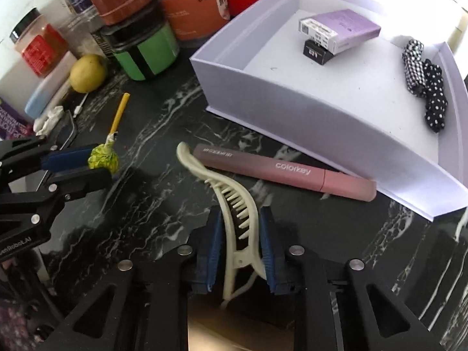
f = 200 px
> the pink Colorkey cosmetic tube at [287, 176] how wide
(in centimeters) Leave out the unit.
1.5
> Work out how far the cream hair clip at [235, 207] is from the open white box at [277, 100]. (in centimeters) Leave out the unit.
6.8
> Which lies at the greater depth: the open white box at [277, 100] or the lilac carton at [340, 27]?
lilac carton
> If you stretched a string from the lilac carton at [340, 27] straight to the pink Colorkey cosmetic tube at [287, 176], how long would it be in centimeters? Leave out the unit.
15.4
> Need to know the nearer one: the small black box at [316, 53] or the pink Colorkey cosmetic tube at [287, 176].
pink Colorkey cosmetic tube
